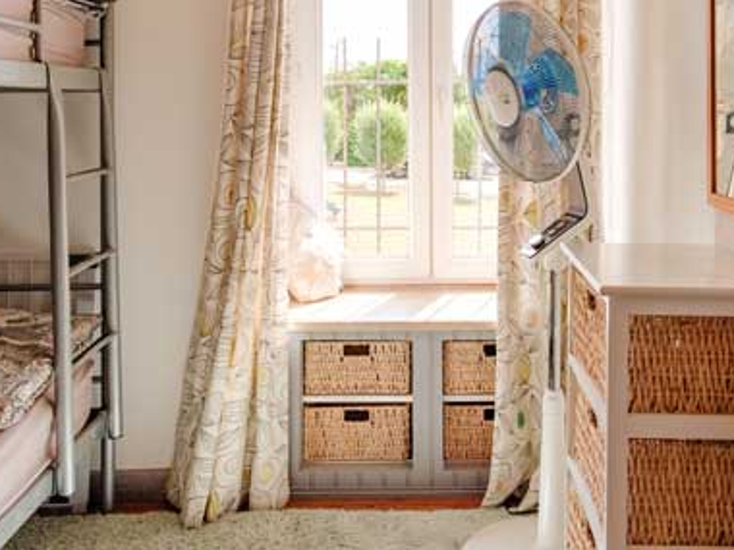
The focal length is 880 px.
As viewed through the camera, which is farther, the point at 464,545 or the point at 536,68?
the point at 464,545

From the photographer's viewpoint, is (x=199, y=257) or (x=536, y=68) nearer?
(x=536, y=68)

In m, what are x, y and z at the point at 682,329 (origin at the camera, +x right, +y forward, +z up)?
(0.49, 1.39, -0.08)

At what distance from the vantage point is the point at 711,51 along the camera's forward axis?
195 cm

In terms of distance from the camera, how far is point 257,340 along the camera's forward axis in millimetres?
2760

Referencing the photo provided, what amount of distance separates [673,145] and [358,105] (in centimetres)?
124

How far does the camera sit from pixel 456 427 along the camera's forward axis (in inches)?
114

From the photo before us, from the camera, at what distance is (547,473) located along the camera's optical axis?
7.74ft

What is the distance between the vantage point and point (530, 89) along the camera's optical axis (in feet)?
6.62

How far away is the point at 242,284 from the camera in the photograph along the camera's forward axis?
8.77 feet

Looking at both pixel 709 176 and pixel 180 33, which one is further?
pixel 180 33

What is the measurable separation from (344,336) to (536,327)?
1.98ft

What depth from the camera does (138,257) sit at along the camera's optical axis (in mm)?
2867

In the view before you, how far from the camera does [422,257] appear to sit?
3.32 meters

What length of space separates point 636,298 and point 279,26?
1623 mm

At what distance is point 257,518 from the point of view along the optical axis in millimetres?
2724

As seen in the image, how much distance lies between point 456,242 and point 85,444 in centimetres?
151

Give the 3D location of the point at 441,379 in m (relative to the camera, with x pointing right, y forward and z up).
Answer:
(0.24, 2.87, -0.33)

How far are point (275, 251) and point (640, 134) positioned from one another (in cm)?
117

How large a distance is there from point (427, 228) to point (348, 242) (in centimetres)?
30

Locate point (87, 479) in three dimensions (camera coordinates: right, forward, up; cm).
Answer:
(-87, 275, -63)
